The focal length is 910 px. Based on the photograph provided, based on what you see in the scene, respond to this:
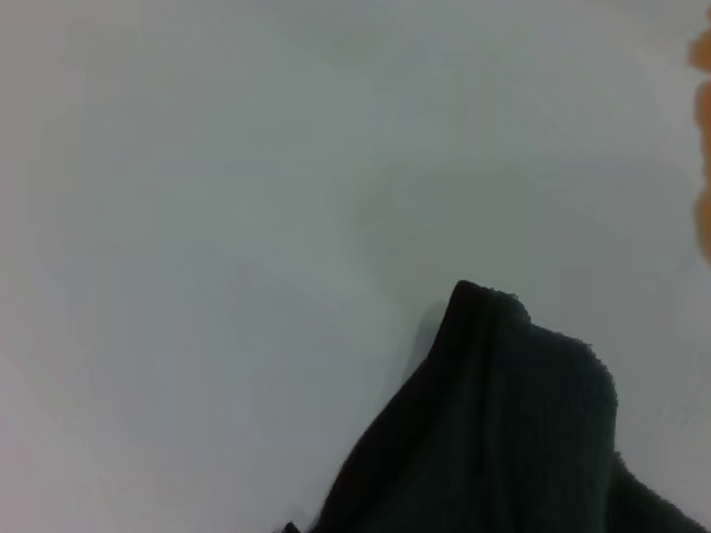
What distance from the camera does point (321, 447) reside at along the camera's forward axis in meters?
0.210

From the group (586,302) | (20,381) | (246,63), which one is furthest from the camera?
(246,63)

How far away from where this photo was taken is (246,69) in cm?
27.2

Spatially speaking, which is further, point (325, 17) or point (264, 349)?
point (325, 17)

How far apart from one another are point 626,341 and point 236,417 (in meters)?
0.101

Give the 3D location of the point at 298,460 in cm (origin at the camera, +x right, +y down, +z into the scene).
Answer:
(-1.3, 4.4, 20.8)

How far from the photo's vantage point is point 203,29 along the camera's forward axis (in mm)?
279

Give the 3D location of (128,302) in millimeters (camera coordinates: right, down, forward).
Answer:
(-56, 9, 225)

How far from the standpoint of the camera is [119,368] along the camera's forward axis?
0.215 metres

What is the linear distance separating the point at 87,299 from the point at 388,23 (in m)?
0.134

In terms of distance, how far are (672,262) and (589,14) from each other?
3.88 inches

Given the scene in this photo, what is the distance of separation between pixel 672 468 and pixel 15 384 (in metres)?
0.154

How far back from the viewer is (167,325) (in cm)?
22.3

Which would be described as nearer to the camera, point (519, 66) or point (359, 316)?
point (359, 316)

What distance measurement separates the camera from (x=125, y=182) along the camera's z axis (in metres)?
0.244

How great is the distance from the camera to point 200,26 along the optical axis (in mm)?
280

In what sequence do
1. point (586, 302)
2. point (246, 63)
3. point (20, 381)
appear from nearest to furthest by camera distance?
point (20, 381), point (586, 302), point (246, 63)

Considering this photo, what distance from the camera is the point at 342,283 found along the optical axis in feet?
0.772

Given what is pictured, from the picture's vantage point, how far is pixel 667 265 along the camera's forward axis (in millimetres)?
250

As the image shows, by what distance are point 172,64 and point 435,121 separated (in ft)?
0.264

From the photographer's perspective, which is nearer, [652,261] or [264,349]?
[264,349]

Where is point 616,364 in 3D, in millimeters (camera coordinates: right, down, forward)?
(65, 24, 232)

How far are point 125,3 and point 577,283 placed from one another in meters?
0.161
